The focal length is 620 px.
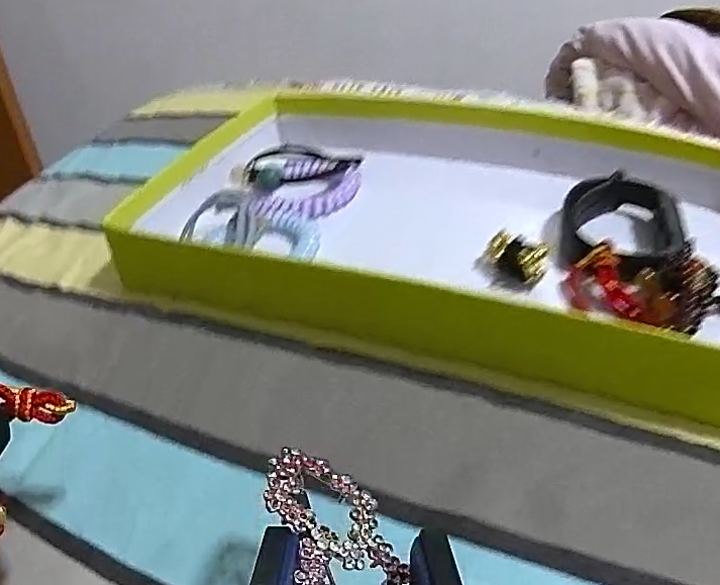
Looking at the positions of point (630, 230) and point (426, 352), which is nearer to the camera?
point (426, 352)

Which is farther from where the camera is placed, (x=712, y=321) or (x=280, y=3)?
(x=280, y=3)

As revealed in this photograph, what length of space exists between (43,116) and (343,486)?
141.2 cm

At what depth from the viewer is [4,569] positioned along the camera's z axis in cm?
16.2

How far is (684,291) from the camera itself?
0.197 metres

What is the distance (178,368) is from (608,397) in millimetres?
155

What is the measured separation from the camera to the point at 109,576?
15.9cm

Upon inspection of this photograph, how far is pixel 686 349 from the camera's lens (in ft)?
0.542

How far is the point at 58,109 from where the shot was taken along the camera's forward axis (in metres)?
1.252

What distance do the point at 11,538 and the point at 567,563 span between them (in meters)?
0.176

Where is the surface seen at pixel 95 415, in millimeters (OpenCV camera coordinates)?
(-98, 43, 213)

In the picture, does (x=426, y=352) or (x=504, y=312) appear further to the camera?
(x=426, y=352)

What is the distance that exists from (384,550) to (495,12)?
51.42 inches

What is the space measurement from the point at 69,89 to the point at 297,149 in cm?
112.2

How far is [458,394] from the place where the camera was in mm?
202

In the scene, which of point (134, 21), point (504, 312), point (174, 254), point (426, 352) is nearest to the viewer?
point (504, 312)

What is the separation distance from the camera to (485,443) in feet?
0.606

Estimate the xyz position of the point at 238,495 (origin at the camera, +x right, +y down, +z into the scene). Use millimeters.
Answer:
(-37, 61, 179)

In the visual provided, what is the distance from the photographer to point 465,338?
203 mm

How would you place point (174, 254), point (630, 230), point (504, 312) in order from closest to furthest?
point (504, 312) → point (174, 254) → point (630, 230)

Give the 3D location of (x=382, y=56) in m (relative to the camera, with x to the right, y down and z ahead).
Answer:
(0.048, -0.507, 1.261)

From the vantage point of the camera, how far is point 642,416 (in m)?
0.184

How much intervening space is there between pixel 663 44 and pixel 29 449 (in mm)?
631
